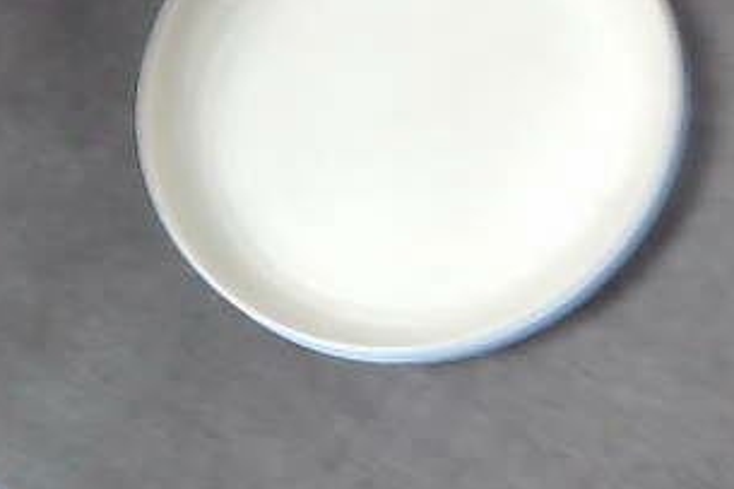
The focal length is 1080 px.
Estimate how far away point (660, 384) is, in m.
0.392
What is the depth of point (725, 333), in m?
0.393
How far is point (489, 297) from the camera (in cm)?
40.1
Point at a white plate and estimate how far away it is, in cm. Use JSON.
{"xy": [410, 114], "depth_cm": 42.6}
